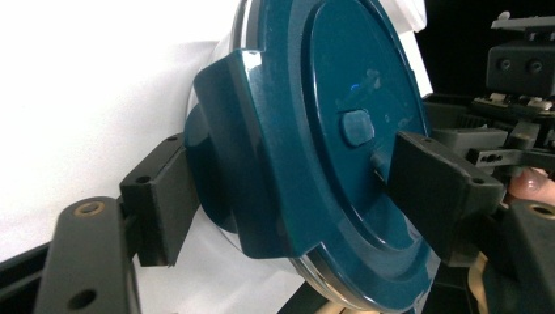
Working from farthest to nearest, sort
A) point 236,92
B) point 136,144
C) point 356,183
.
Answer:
point 136,144
point 356,183
point 236,92

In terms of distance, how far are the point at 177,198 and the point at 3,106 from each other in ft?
0.196

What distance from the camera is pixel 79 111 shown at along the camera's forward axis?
3.85 inches

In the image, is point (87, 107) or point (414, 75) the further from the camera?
point (414, 75)

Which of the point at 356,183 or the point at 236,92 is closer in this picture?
the point at 236,92

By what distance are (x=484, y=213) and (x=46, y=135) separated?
12.7 cm

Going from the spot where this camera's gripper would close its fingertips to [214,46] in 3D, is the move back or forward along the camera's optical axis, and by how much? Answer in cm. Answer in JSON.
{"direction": "forward", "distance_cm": 4.4}

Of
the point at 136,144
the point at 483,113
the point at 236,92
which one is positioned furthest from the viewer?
the point at 483,113

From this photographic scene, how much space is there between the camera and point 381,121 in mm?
107

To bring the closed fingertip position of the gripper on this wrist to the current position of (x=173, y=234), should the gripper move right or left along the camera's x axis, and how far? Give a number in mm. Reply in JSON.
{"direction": "left", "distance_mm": 32}

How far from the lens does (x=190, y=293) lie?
114 millimetres

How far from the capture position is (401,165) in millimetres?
90

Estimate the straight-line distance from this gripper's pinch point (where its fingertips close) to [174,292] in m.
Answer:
0.072

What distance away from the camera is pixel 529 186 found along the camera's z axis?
0.514ft

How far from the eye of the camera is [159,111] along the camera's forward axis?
12.0 centimetres

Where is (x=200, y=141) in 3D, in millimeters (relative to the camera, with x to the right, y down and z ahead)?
(-21, -4, 80)

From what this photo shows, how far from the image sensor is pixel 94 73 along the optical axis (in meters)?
0.104

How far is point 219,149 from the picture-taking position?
0.066 m

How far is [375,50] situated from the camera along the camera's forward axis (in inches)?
4.71

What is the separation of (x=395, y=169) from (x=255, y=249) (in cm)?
5.4

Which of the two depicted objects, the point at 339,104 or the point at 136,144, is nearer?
the point at 339,104

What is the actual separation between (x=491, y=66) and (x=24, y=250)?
279mm

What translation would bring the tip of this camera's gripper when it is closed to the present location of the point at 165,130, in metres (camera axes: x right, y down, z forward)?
(-0.052, -0.007, 0.013)

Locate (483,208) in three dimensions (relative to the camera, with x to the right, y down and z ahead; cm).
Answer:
(4.9, 1.2, 6.7)

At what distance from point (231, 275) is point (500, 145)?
0.147 metres

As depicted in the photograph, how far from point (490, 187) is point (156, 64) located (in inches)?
5.00

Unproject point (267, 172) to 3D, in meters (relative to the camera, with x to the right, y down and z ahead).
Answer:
(-0.002, 0.003, 0.060)
